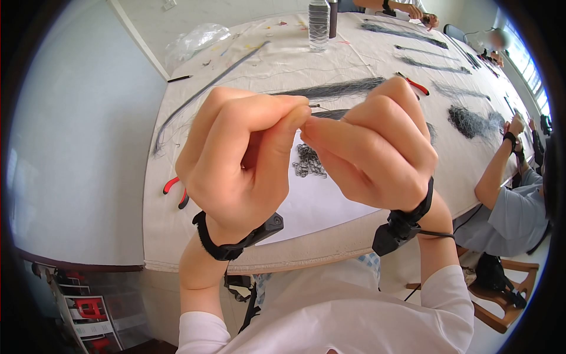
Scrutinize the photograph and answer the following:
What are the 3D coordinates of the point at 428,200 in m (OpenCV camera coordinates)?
(0.162, 0.025, 0.150)

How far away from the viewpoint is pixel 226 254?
0.168 m

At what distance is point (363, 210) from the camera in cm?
30.4

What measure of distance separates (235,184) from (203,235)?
11.3cm

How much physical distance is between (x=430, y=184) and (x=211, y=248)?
9.75 inches

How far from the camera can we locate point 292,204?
0.322 metres

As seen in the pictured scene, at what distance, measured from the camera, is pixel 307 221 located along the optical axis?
311mm

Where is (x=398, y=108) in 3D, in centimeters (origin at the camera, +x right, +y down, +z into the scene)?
(5.8, -3.5, 7.2)

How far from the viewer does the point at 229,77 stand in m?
0.456

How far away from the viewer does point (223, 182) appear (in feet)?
0.267

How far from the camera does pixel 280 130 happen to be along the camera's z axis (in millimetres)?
90

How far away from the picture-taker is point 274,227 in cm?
20.7

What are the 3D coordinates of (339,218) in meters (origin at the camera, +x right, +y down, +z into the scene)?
(0.101, 0.072, 0.303)

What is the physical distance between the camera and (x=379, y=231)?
17.4 cm
